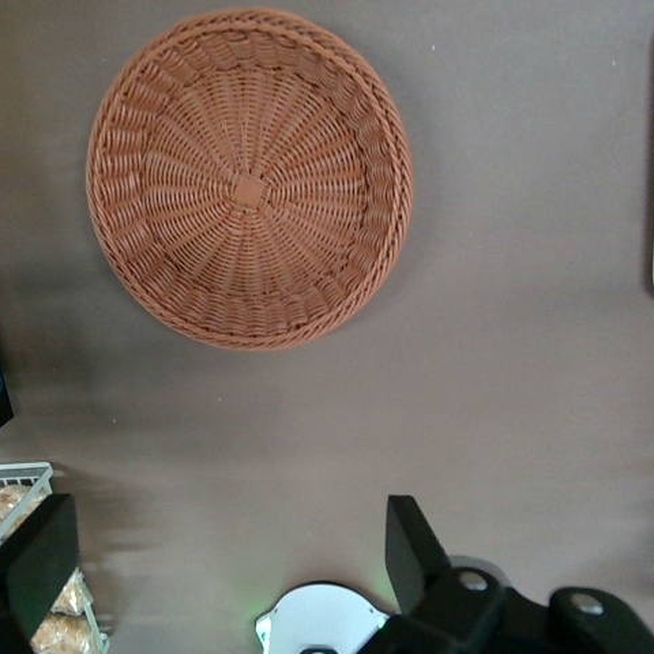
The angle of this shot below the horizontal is 70 degrees.
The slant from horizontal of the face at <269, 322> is 55 degrees.
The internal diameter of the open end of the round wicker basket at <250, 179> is 10.8 inches.
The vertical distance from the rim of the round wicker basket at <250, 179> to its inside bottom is 1.7 inches.
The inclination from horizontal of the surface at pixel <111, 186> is 53 degrees.
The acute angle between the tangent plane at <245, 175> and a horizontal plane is 2 degrees.
